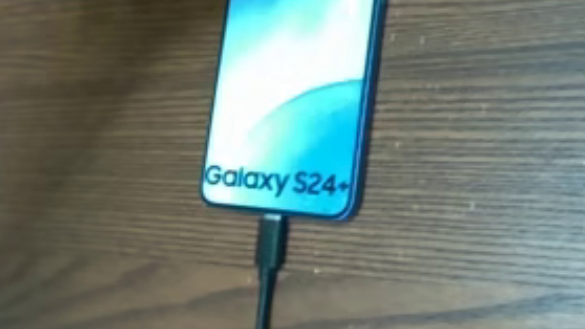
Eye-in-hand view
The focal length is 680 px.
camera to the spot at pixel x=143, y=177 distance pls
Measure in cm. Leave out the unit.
33.0
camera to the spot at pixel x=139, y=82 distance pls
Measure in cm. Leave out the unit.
34.1
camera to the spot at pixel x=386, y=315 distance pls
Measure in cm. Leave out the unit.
26.3
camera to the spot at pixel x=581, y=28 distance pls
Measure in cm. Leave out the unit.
24.6
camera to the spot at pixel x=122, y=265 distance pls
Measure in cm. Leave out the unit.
32.8
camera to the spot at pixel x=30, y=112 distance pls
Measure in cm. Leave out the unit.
37.5
